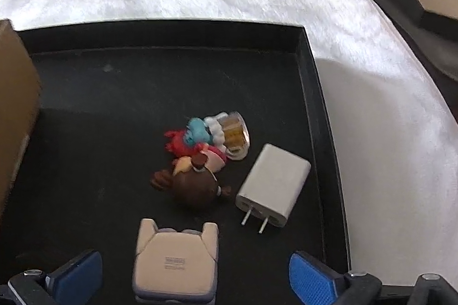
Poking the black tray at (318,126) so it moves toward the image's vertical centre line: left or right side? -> right
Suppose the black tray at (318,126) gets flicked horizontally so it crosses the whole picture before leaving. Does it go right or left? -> left
